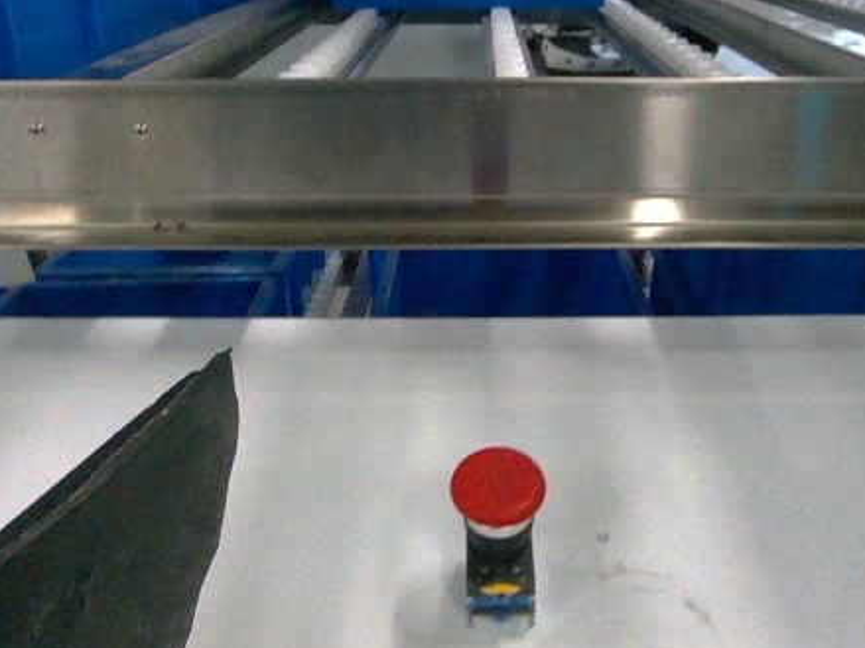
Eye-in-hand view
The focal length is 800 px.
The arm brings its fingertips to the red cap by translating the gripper 0.2 cm left, 18.2 cm down and 14.6 cm forward.
